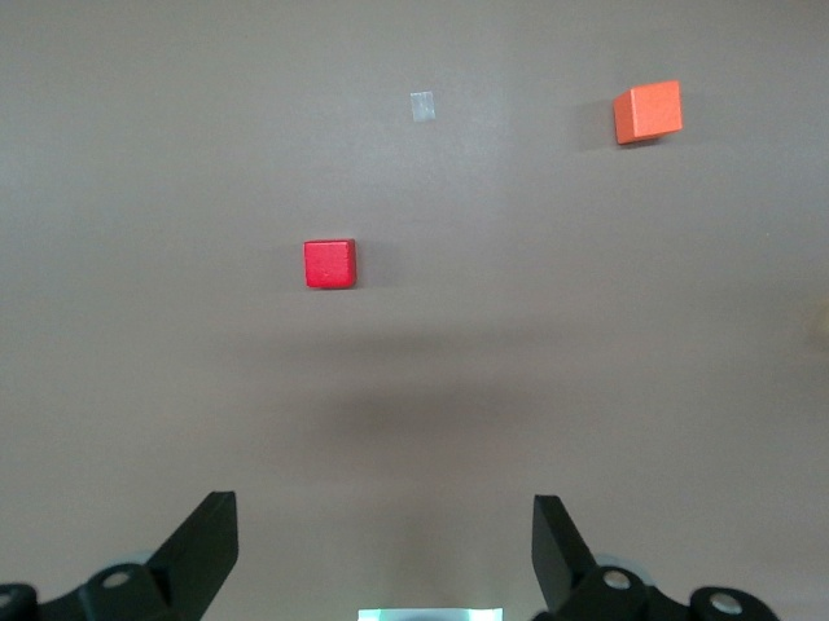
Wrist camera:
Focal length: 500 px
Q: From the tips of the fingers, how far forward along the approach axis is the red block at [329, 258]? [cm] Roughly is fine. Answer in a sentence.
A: Moving straight along its axis, the tool tip reaches the level of the red block at [329, 258] after 38cm.
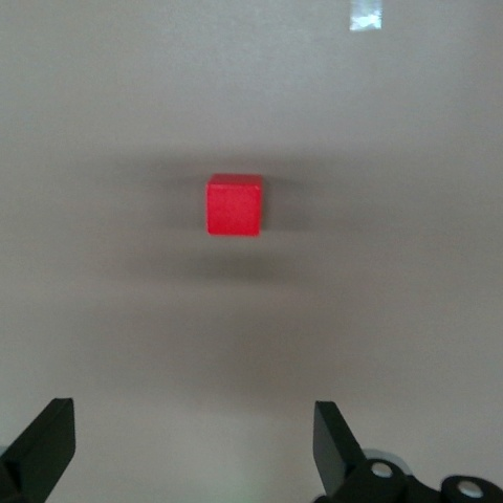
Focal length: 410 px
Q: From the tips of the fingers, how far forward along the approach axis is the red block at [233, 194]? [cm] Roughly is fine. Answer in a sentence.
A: Moving straight along its axis, the tool tip reaches the level of the red block at [233, 194] after 21cm.
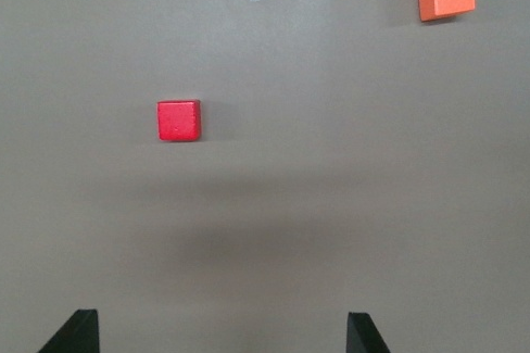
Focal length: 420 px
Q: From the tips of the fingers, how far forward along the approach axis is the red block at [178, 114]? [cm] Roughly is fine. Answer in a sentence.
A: Moving straight along its axis, the tool tip reaches the level of the red block at [178, 114] after 38cm.
